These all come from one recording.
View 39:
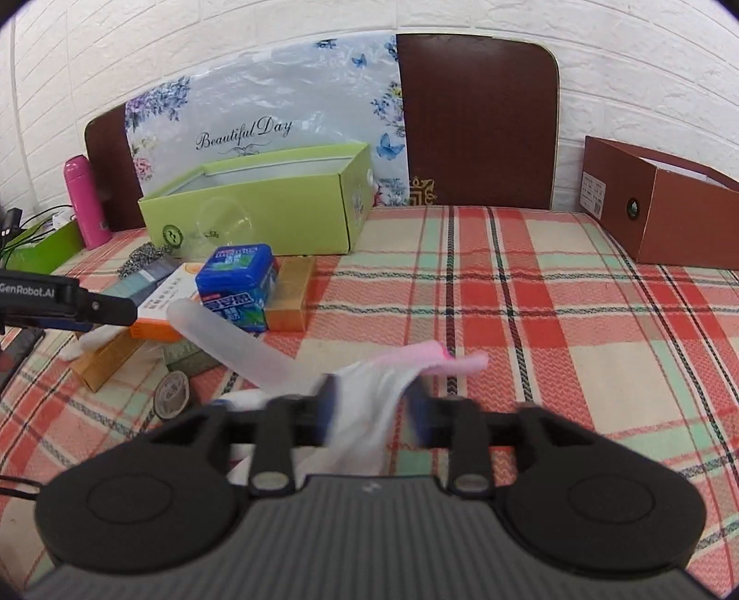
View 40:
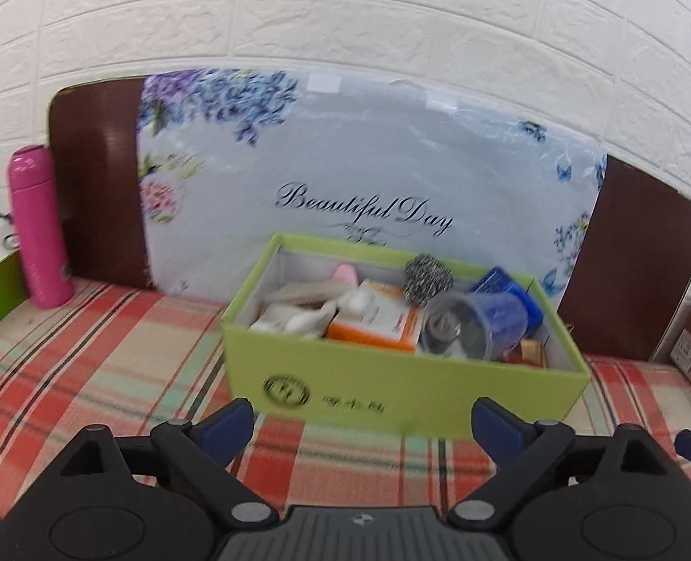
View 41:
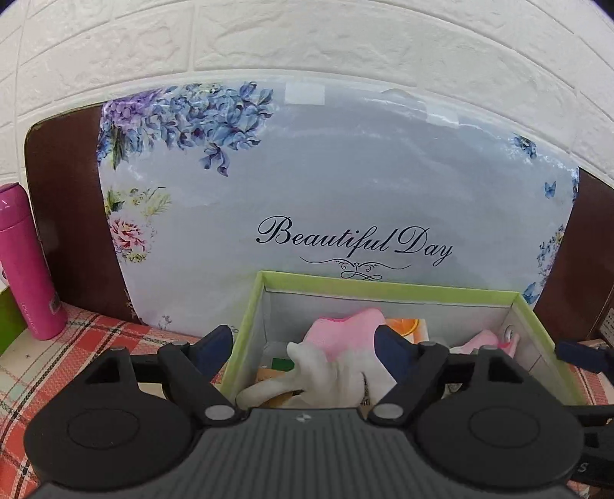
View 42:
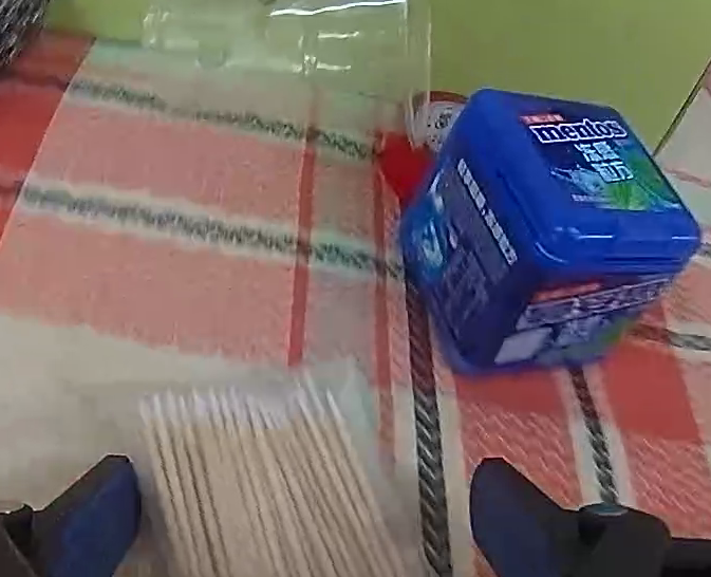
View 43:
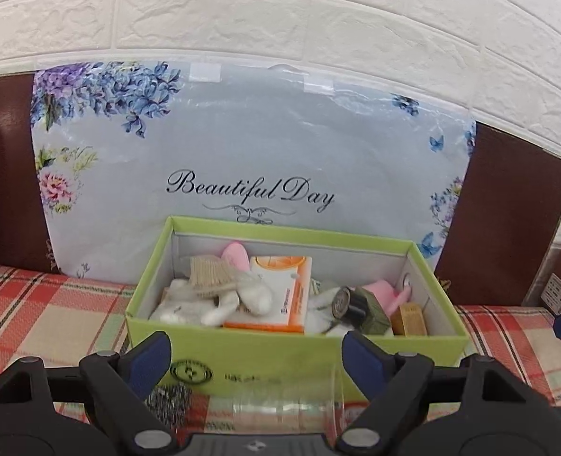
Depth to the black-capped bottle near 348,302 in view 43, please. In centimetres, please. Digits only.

31.4

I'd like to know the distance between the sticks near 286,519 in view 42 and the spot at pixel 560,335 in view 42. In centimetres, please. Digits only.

8.5

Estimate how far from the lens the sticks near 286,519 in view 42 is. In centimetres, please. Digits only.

15.8

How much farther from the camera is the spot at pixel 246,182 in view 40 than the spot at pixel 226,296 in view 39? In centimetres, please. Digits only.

10.2

